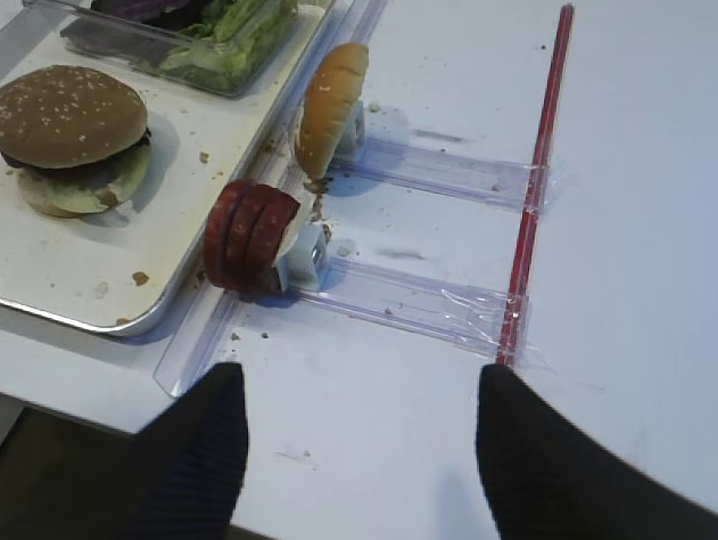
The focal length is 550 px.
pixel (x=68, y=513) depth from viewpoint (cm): 6.8
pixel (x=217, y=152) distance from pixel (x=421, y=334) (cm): 20.3
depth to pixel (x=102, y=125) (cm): 34.6
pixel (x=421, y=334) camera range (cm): 32.6
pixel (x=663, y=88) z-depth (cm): 43.6
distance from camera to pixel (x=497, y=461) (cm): 8.0
